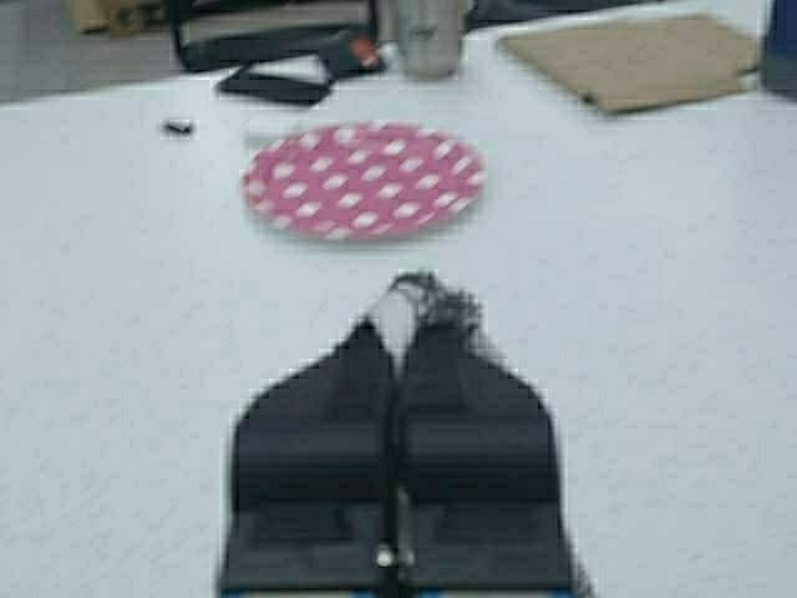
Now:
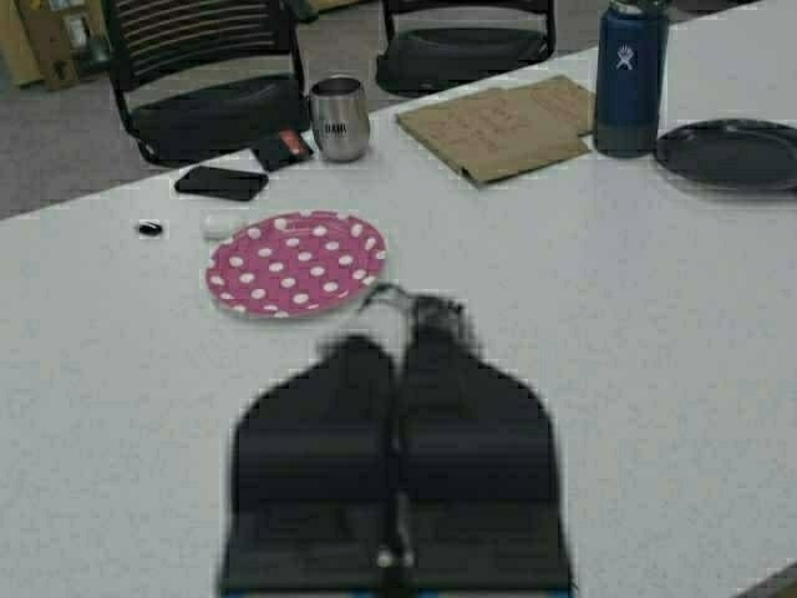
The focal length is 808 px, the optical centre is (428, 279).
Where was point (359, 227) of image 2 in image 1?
[447, 146]
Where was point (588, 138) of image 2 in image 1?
[749, 77]
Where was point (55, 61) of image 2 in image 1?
[119, 10]
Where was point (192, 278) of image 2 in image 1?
[226, 186]
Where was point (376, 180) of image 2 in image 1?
[470, 99]
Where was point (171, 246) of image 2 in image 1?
[203, 148]
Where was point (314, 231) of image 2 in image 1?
[387, 146]
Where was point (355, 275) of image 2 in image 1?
[440, 199]
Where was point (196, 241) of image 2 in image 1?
[234, 145]
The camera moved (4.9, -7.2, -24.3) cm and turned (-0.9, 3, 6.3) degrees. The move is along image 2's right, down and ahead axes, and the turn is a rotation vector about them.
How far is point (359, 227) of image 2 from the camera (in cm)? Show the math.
Same point in image 1: (447, 146)
Lens distortion: small
Corrected for the turn = (447, 146) rotated by (0.9, -3, -6.3) degrees = (389, 134)
Shift in y = 134 - 227 = -93 px
Pixels from centre = 134 - 279 = -145 px
Depth = (focal length · move down - pixels from centre · move ahead) / shift = (808 · (-7.2) - (-145) · (-24.3)) / (-93) = (-5817.6 - 3523.5) / (-93) = -9341.1 / (-93) = 100.4 cm
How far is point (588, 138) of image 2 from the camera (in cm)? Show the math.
Same point in image 1: (749, 77)
Lens distortion: small
Corrected for the turn = (749, 77) rotated by (0.9, -3, -6.3) degrees = (678, 36)
Shift in y = 36 - 138 = -102 px
Pixels from centre = 36 - 279 = -243 px
Depth = (focal length · move down - pixels from centre · move ahead) / shift = (808 · (-7.2) - (-243) · (-24.3)) / (-102) = (-5817.6 - 5904.9) / (-102) = -11722.5 / (-102) = 114.9 cm
